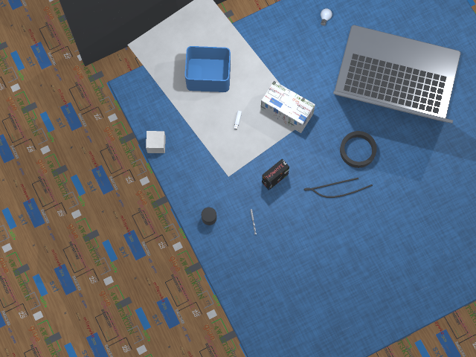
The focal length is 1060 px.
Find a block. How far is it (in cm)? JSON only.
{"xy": [155, 142], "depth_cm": 280.6}
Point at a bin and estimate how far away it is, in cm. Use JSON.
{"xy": [207, 68], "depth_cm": 290.9}
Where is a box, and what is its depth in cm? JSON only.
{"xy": [287, 106], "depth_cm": 280.1}
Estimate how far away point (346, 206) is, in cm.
280.5
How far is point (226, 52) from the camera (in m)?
2.863
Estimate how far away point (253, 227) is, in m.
2.785
